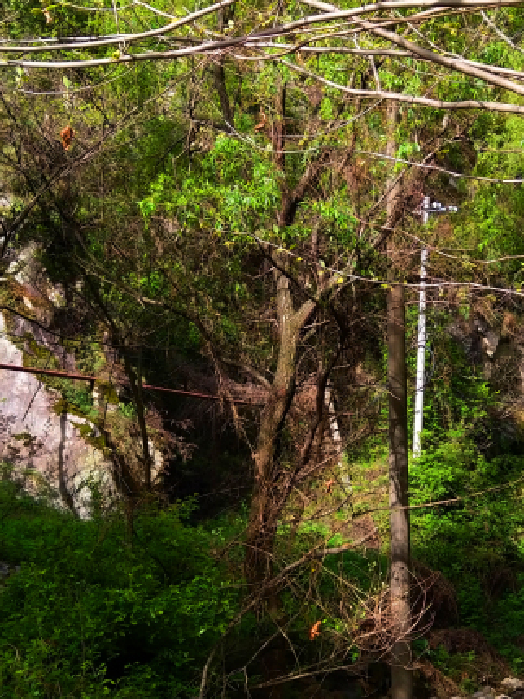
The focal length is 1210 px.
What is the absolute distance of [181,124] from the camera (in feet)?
29.2

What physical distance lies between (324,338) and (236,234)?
0.91 meters

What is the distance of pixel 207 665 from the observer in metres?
6.46

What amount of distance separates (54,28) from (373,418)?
3.57m

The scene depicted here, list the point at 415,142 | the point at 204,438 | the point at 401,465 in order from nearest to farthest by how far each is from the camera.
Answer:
the point at 415,142, the point at 401,465, the point at 204,438

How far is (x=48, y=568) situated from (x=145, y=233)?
3.08 m

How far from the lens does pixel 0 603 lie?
6867 millimetres

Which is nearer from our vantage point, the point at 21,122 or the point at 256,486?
the point at 256,486

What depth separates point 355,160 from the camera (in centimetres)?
688

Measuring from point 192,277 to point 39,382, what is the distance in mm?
2706

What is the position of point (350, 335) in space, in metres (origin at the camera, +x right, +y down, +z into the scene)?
(0.55, -0.08, 7.38)

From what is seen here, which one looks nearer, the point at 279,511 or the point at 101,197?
the point at 279,511

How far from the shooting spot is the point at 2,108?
8.99 m

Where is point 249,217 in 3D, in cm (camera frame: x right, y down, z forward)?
(-7, -77, 706)

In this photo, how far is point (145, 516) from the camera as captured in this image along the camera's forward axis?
26.1ft

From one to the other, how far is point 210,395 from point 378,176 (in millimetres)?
1827

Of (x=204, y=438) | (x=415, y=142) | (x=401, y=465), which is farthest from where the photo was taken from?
(x=204, y=438)

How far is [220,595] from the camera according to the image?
6754 mm

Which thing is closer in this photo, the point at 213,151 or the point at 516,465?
the point at 213,151

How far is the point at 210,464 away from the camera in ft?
33.4

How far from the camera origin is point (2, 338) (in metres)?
11.1

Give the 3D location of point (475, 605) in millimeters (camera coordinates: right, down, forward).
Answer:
(1756, 2103, 9776)

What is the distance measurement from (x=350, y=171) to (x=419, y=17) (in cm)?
428
